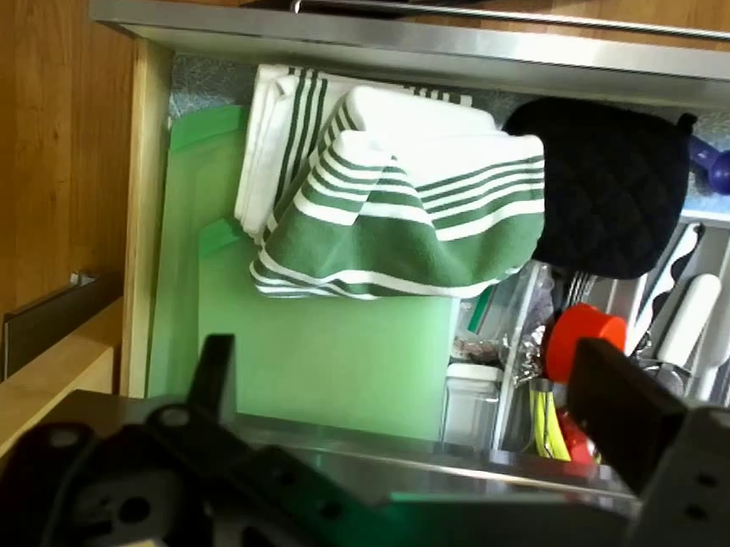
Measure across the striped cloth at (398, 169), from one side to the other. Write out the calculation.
Real span ≈ 19.7 cm
Edge pixels: (395, 295), (401, 92)
Span in pixels = √((401 - 395)² + (295 - 92)²) = 203 px
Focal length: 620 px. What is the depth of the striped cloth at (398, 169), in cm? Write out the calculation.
Distance from the camera = focal length × real span / span in pixels = 620 × 19.7 / 203 = 60.2 cm
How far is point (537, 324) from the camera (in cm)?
67.3
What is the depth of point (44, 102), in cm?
122.3
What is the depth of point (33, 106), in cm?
122.7
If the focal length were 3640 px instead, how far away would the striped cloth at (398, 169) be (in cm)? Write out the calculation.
Distance from the camera = focal length × real span / span in pixels = 3640 × 19.7 / 203 = 353.2 cm
